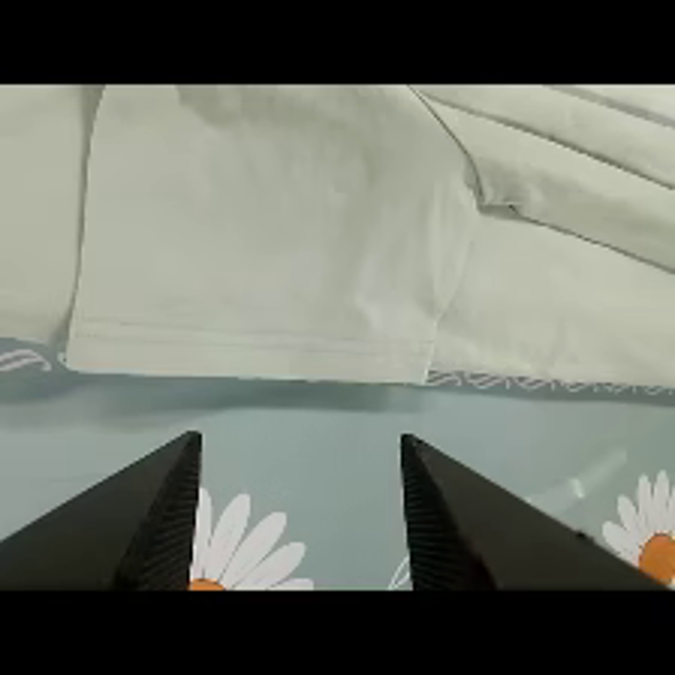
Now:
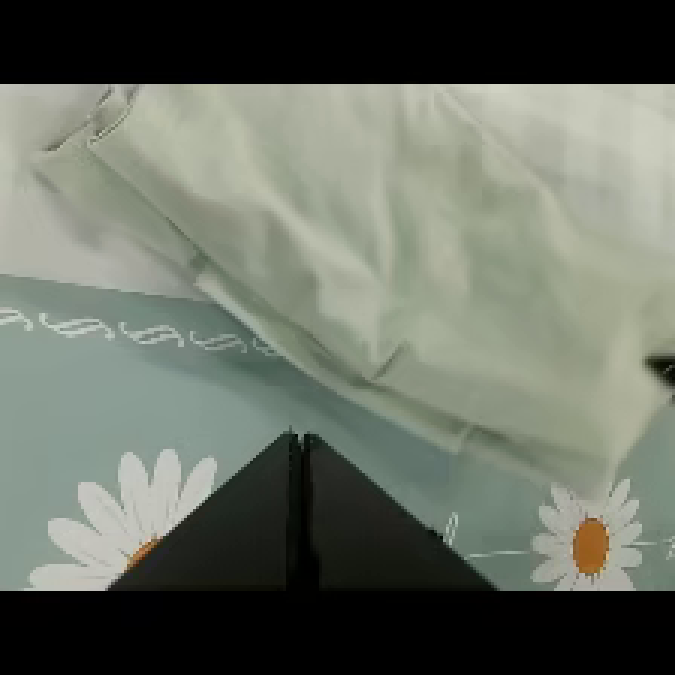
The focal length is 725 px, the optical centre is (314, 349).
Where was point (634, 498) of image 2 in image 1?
out of view
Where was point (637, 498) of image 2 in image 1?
out of view
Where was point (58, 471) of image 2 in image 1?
hidden
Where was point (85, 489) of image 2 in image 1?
hidden
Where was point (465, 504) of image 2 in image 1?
hidden
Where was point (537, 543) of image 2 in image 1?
hidden
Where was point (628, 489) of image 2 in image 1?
out of view
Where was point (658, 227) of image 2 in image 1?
out of view
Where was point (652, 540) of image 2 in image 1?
out of view
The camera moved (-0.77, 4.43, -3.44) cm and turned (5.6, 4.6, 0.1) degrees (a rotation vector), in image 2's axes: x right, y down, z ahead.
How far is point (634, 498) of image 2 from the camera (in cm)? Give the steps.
In image 1: out of view, so can't triangulate
Depth ≈ 52.4 cm
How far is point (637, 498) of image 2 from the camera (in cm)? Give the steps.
In image 1: out of view, so can't triangulate
Depth ≈ 52.6 cm
